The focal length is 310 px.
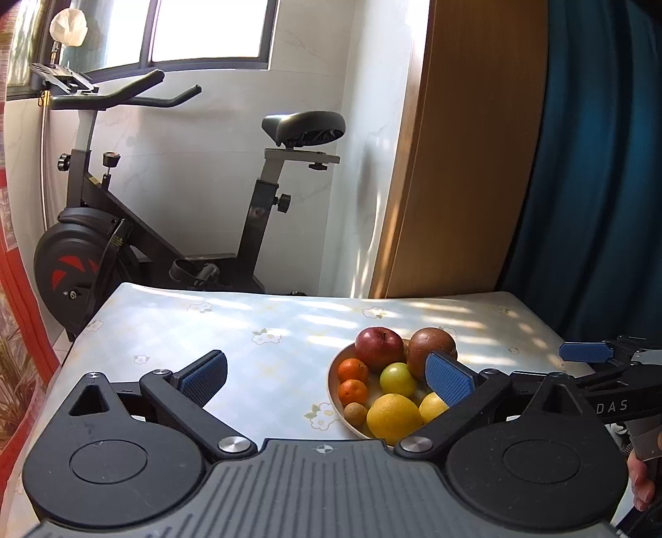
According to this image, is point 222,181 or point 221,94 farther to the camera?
point 222,181

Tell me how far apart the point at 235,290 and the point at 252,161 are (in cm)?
46.3

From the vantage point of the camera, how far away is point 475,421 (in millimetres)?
69

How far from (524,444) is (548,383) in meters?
0.035

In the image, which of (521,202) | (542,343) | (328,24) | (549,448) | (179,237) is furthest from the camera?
(179,237)

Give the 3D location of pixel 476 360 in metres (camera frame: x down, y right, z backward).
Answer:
(0.134, 0.250, -0.459)

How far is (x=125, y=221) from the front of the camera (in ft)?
2.443

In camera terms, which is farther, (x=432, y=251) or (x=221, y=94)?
(x=221, y=94)

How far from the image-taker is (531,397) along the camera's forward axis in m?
0.080

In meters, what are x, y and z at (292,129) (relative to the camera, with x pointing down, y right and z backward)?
(-0.337, -0.075, -0.632)

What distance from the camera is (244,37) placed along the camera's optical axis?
2.931 ft

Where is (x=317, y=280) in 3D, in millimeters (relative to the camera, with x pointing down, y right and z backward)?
(2, -35, -1305)

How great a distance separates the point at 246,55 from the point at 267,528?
1317mm

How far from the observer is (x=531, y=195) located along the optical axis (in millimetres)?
579

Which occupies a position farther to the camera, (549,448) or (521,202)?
(521,202)

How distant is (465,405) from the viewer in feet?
0.245

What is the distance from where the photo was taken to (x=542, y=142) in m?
0.519

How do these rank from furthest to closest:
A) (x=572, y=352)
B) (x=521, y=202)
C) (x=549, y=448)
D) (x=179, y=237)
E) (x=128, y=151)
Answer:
1. (x=179, y=237)
2. (x=128, y=151)
3. (x=521, y=202)
4. (x=572, y=352)
5. (x=549, y=448)

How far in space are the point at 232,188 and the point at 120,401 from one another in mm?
1087

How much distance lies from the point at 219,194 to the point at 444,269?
82.0cm

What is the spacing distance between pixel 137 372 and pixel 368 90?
82.3 cm

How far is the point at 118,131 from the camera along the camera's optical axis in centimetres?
84.1

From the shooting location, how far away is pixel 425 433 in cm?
6.4
